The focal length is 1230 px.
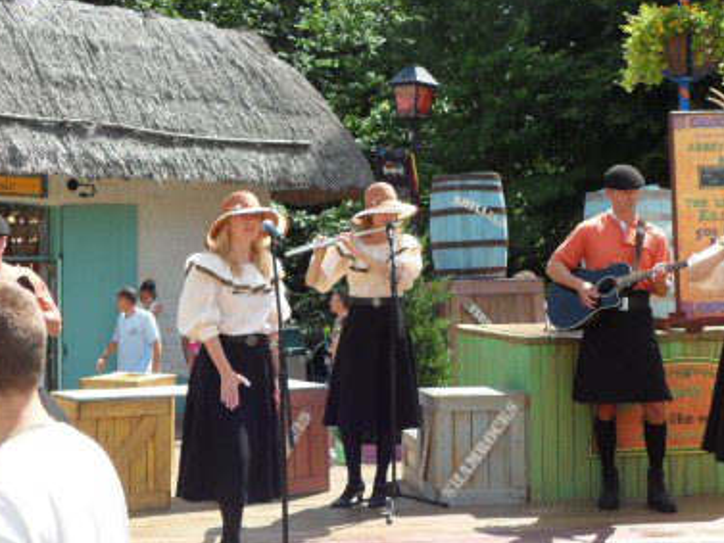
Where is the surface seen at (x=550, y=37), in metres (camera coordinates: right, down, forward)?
(3.17, -3.95, 20.66)

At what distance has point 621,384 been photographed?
6.44 metres

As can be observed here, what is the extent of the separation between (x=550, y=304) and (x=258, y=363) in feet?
6.76

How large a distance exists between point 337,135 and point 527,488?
993 centimetres

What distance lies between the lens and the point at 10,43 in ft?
46.5

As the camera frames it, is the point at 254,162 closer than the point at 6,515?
No

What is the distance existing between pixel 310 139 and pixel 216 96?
1.31 meters

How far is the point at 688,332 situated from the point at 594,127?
13615 millimetres

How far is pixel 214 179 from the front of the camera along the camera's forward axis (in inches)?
569

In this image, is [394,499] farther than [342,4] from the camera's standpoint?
No

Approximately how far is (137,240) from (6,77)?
7.54 feet

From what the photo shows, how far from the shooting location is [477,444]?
6.89 metres

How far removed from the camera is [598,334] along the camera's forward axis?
21.4 ft

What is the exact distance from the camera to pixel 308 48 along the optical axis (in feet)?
71.2

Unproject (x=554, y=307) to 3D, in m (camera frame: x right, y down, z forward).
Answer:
(1.06, 0.20, 6.78)

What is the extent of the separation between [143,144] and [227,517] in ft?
30.3

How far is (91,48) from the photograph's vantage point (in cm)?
1502

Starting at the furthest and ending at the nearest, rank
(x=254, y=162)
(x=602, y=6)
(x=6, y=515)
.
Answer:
1. (x=602, y=6)
2. (x=254, y=162)
3. (x=6, y=515)

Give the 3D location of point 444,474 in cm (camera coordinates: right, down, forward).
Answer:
(47, 115, 693)

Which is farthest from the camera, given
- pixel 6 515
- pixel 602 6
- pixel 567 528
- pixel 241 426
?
pixel 602 6

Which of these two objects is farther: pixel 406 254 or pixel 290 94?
pixel 290 94

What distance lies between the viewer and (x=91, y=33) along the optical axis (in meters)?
15.2

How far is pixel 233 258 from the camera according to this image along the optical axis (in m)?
5.42
